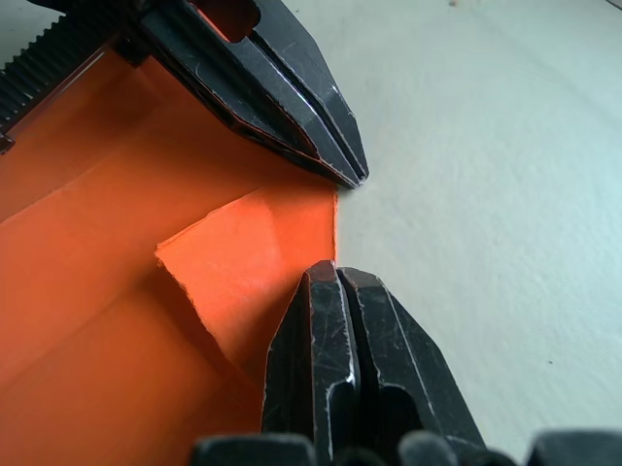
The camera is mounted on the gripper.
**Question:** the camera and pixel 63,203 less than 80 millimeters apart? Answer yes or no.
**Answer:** No.

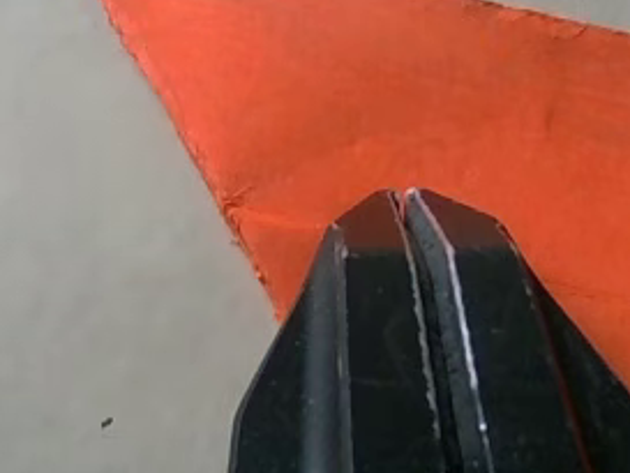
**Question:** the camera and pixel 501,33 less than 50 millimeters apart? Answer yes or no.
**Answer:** No.

